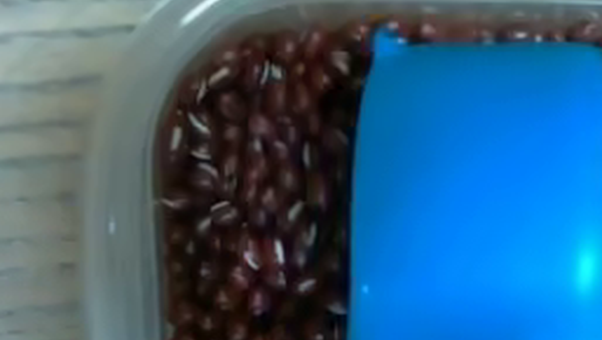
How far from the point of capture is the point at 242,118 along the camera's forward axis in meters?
0.150

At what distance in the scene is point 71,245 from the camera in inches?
7.63

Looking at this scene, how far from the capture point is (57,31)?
0.616 ft

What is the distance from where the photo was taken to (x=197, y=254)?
0.501 ft

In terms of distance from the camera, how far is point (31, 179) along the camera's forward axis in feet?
0.624

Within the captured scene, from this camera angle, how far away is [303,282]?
15.0 cm

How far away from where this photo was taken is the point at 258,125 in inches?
5.90
